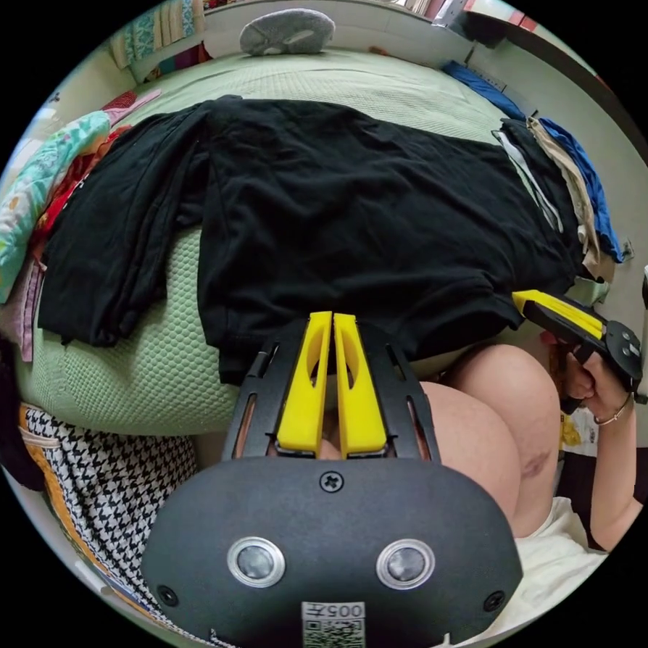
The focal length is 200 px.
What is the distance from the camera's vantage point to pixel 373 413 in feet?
0.231

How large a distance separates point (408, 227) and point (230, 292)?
0.183 m

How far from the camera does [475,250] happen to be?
18.7 cm

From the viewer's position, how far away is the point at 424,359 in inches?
7.63

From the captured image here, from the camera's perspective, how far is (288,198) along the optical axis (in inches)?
6.71

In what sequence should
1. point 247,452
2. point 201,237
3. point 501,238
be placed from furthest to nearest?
1. point 501,238
2. point 201,237
3. point 247,452

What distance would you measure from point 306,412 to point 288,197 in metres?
0.184

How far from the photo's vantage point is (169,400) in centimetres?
16.7

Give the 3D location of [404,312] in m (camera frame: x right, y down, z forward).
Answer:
(0.076, -0.011, 0.182)

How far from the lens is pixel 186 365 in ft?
0.548

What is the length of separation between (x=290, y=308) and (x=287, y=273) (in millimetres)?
31

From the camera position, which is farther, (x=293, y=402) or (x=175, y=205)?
(x=175, y=205)

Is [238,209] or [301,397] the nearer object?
[301,397]

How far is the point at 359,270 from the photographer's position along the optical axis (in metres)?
0.180

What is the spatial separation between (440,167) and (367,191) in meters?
0.149

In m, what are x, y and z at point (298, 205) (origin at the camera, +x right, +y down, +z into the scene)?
(-0.024, -0.111, 0.172)

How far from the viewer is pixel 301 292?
174 mm

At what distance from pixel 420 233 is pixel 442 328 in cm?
10.2

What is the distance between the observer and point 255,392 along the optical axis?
3.04 inches

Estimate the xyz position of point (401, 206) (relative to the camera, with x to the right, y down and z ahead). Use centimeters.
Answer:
(8.2, -12.7, 19.0)

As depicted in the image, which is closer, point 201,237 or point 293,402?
point 293,402

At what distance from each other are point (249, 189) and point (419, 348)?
0.221 meters

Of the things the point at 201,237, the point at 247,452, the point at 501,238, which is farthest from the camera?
the point at 501,238
